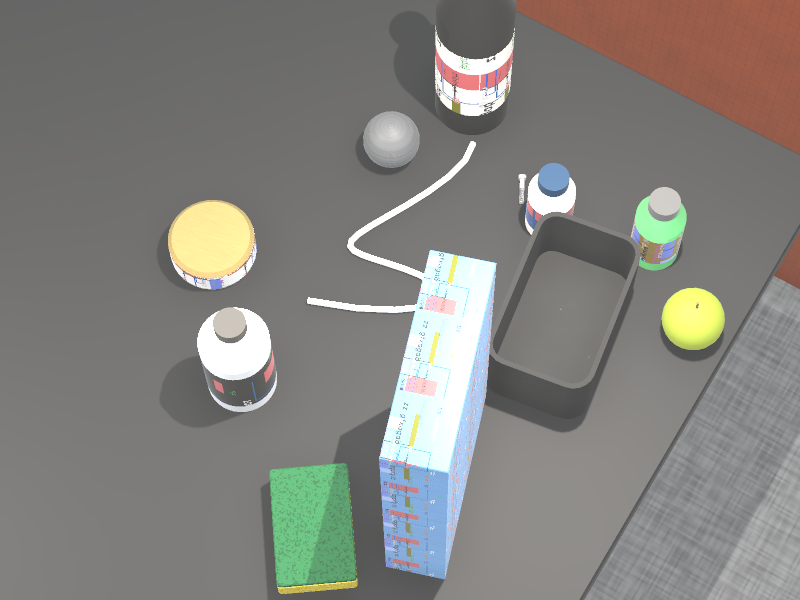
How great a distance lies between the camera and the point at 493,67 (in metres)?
1.90

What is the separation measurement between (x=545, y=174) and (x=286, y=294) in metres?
0.28

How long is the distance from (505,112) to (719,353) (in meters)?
0.33

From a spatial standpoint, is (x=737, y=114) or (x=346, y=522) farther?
(x=737, y=114)

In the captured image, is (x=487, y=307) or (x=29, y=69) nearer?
(x=487, y=307)

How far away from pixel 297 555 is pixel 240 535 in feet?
0.23

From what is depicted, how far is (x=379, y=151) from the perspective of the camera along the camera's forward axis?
1955mm

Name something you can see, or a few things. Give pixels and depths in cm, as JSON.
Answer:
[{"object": "sponge", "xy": [313, 528], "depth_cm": 181.3}, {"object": "ball", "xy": [391, 139], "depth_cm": 194.9}]

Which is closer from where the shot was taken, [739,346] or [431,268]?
[431,268]

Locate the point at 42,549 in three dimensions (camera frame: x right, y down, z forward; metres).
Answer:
(-0.333, 0.233, 1.838)

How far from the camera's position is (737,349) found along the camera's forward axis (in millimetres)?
2623

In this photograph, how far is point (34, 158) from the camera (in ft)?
6.58

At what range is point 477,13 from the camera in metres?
1.82

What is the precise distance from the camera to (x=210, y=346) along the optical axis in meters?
1.80

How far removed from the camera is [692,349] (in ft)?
6.20

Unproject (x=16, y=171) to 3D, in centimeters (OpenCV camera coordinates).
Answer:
(-38.9, -13.0, 199.9)

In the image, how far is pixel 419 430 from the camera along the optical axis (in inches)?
61.34

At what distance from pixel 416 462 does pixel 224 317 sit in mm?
309
